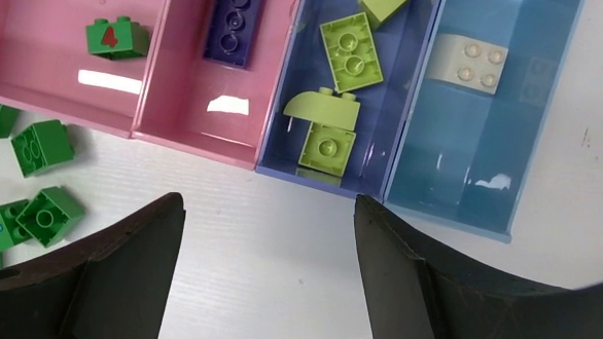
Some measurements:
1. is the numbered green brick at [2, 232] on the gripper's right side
no
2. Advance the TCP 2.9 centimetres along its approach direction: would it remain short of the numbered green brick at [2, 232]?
yes
